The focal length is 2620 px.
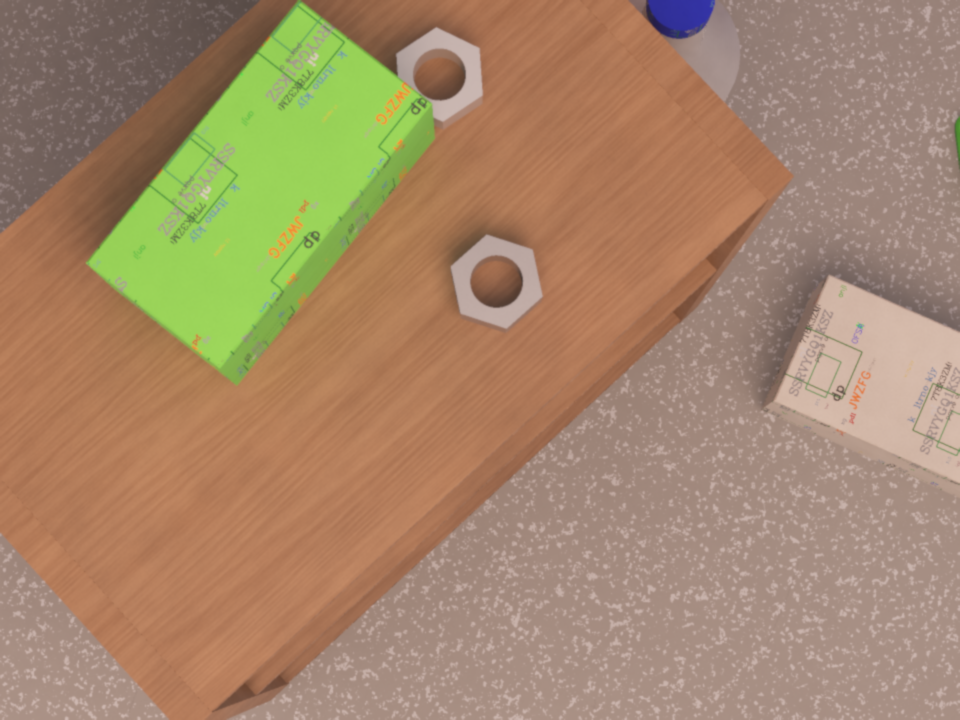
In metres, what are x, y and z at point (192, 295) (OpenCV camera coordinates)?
(-0.104, -0.023, 0.947)

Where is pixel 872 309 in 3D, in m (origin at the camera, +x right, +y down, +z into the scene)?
(0.209, -0.027, 1.395)

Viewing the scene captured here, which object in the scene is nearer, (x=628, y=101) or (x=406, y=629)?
(x=628, y=101)

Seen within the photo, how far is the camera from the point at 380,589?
1.429 meters

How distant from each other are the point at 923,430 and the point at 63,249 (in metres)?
0.547

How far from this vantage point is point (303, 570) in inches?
39.76

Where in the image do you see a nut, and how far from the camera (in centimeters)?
(501, 254), 100.5 centimeters

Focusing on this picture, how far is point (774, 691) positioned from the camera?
4.720 ft

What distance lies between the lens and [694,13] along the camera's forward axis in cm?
116.9

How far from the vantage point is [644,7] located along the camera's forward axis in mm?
1203

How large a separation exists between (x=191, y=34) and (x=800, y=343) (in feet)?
1.258

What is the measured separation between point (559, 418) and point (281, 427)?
441mm

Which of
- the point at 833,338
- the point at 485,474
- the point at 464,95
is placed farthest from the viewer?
the point at 833,338

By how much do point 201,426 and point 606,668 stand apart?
0.482 metres

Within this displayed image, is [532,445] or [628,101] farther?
[532,445]

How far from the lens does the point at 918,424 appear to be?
1389mm

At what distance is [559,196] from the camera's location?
1024 millimetres

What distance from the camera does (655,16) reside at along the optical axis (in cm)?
116.9
